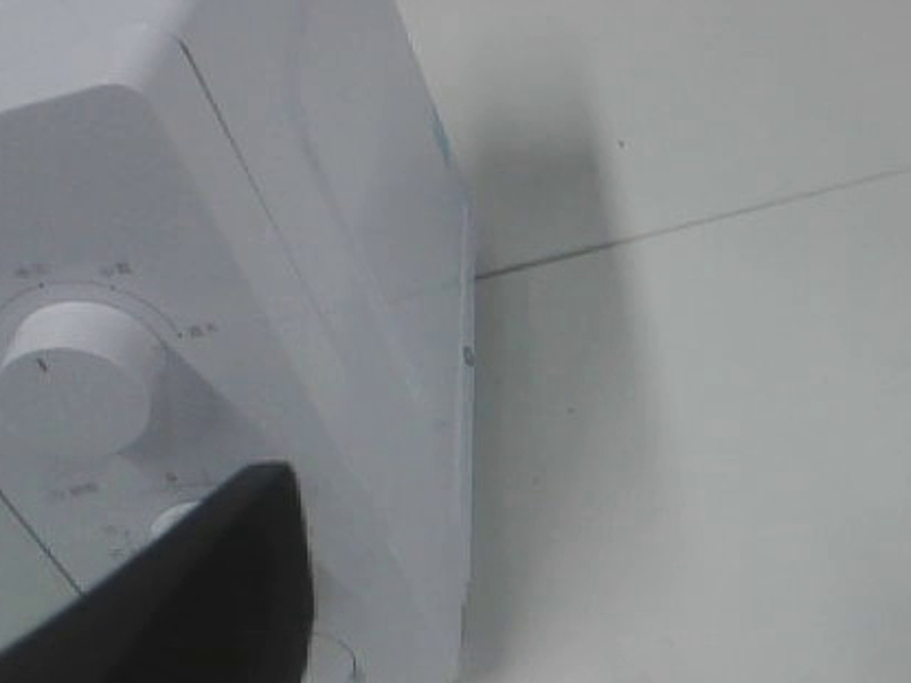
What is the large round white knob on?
The knob is on the front panel of a white boxy appliance.

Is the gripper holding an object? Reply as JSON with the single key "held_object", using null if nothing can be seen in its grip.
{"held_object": null}

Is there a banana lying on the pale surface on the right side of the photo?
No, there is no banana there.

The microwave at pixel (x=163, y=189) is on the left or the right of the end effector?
Left.

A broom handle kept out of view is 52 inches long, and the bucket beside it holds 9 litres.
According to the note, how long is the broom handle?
52 inches

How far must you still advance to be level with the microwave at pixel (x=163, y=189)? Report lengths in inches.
5.1 inches.

